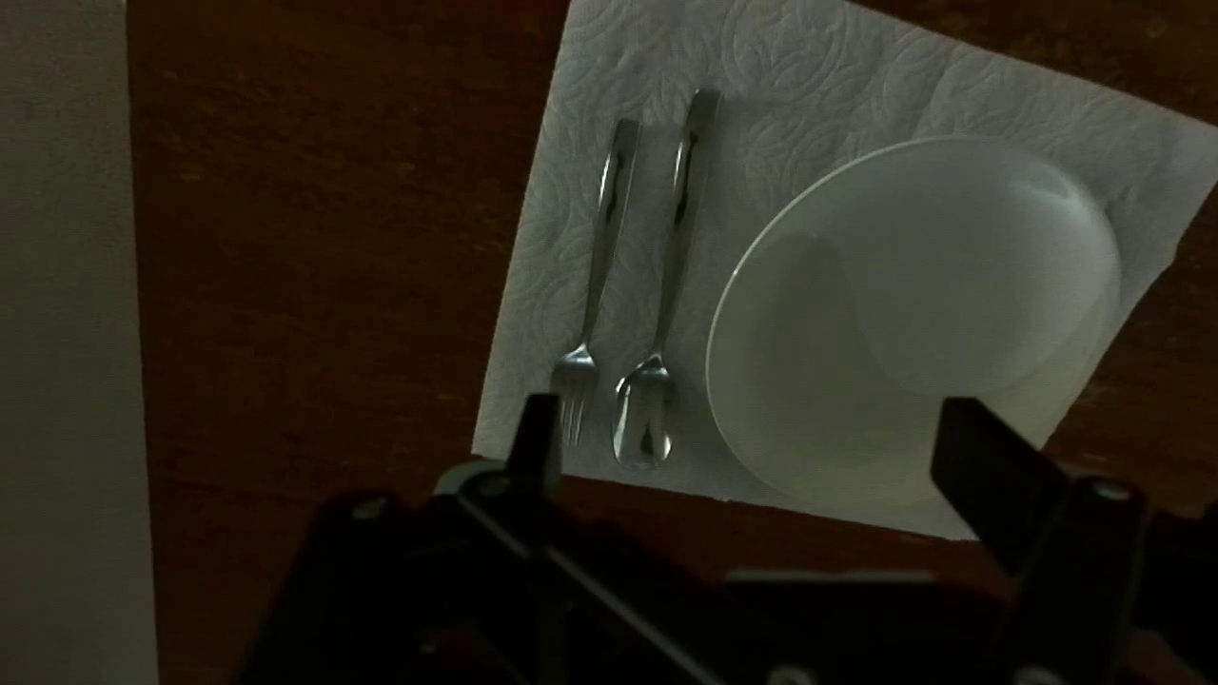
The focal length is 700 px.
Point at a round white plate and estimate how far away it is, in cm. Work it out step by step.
Position in the image: (919, 293)
Edges: (716, 420), (1106, 222)
Size in the image = √((1106 − 716)² + (420 − 222)²) = 437 px
Real size ≈ 21.5 cm
Distance from the camera = focal length × real size ÷ size in the image = 700 × 21.5 ÷ 437 = 34.4 cm
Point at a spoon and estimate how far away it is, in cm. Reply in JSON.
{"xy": [644, 388], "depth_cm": 39.6}
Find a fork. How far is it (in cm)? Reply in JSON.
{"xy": [577, 374], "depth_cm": 38.7}
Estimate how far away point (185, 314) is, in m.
0.356
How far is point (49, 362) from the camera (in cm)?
36.5
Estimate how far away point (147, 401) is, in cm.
37.8
